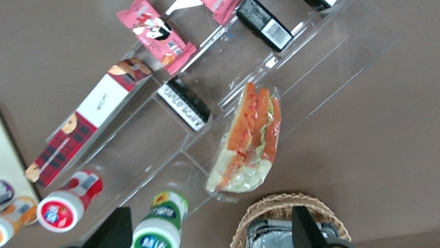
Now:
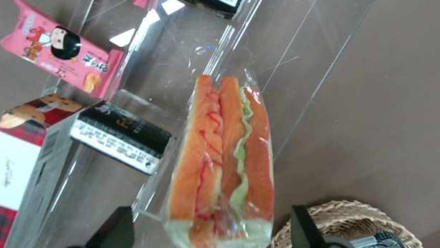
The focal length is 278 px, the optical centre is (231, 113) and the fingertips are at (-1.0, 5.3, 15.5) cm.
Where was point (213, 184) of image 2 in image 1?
[248, 141]
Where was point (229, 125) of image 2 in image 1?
[260, 116]
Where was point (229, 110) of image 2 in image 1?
[261, 108]
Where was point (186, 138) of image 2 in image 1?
[237, 116]
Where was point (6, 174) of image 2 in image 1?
[100, 102]
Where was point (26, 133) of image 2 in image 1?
[123, 80]
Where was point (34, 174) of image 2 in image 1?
[116, 108]
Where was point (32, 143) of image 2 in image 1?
[124, 88]
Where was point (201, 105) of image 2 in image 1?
[247, 100]
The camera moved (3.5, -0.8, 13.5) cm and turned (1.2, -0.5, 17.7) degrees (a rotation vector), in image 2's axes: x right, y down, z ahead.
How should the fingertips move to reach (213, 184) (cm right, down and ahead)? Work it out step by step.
Match in image 1: (248, 141)
Lens distortion: small
With the camera's turn undone = (248, 141) rotated by (-1.2, 0.5, -17.7) degrees = (259, 140)
Shift in x = 259 - 213 = 46 px
Pixels from centre = 259 - 231 = 28 px
Depth = (focal length × move right - pixels from centre × move ahead) / shift = (278 × 3.5 - 28 × 13.5) / 46 = (973 - 378) / 46 = 595 / 46 = 12.9 cm
Right of the camera = (x - centre x) × depth / focal length = (213 - 231) × 12.9 / 278 = -0.8 cm
Down from the camera = (y - centre y) × depth / focal length = (184 - 113) × 12.9 / 278 = 3.3 cm
From the fingertips = (right, down, depth) - fingertips = (-0.8, 3.3, 12.9) - (-1.0, 5.3, 15.5) = (0.2, -2.0, -2.6) cm
Would closing now pinch that exact spot? no
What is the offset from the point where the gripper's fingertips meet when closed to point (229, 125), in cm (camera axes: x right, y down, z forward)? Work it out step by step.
Match in image 1: (260, 116)
Lens distortion: small
With the camera's turn undone = (260, 116) rotated by (-1.2, 0.5, -17.7) degrees = (263, 112)
Shift in x = 263 - 229 = 34 px
Pixels from centre = 263 - 231 = 32 px
Depth = (focal length × move right - pixels from centre × move ahead) / shift = (278 × 3.5 - 32 × 13.5) / 34 = (973 - 432) / 34 = 541 / 34 = 15.9 cm
Right of the camera = (x - centre x) × depth / focal length = (229 - 231) × 15.9 / 278 = -0.1 cm
Down from the camera = (y - centre y) × depth / focal length = (125 - 113) × 15.9 / 278 = 0.7 cm
From the fingertips = (right, down, depth) - fingertips = (-0.1, 0.7, 15.9) - (-1.0, 5.3, 15.5) = (0.9, -4.6, 0.4) cm
Would closing now pinch that exact spot? no
